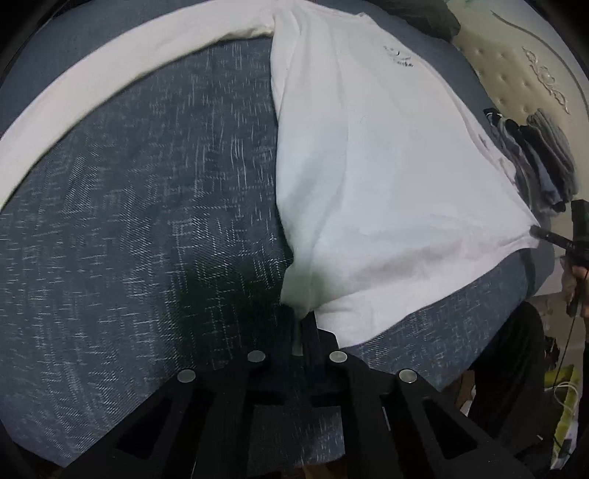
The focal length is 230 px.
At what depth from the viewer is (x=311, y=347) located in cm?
8.5

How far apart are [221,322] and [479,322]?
27.5 centimetres

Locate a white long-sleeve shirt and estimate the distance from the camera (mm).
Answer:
(387, 166), 196 mm

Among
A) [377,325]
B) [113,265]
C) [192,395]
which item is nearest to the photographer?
[192,395]

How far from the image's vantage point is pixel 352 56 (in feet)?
0.74

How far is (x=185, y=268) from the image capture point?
117 mm

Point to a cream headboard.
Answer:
(515, 74)

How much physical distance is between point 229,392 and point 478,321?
274mm

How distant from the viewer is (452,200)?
21.9 centimetres

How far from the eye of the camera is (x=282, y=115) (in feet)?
0.54

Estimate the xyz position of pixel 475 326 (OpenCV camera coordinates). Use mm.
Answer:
(205, 92, 190)

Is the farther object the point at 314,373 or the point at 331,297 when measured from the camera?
the point at 331,297

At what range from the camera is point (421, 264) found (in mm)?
174

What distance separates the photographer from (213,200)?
133 millimetres

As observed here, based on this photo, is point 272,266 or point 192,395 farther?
point 272,266

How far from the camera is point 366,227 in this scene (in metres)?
0.17

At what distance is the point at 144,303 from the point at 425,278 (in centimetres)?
21.1

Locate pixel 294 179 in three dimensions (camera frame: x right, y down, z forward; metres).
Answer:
(-0.002, -0.049, 0.159)

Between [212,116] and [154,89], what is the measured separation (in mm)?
68

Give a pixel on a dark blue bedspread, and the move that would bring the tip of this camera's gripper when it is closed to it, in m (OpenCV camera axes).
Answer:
[147, 221], offset (-0.090, -0.050, -0.017)
